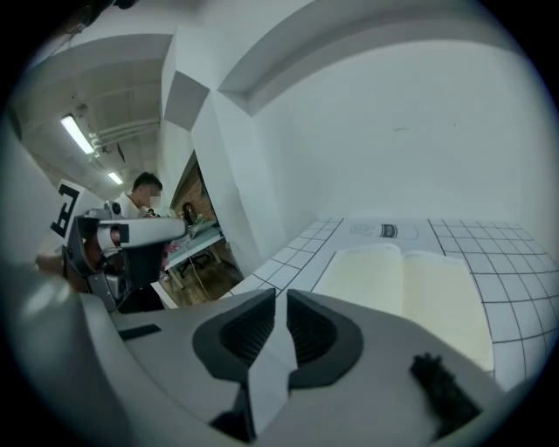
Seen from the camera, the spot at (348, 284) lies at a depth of 214mm.
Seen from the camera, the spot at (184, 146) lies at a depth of 975mm.
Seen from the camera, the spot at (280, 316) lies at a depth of 191mm.
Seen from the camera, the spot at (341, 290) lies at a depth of 208mm.
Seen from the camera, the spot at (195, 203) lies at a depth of 1754mm.
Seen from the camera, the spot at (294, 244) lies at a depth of 412mm.
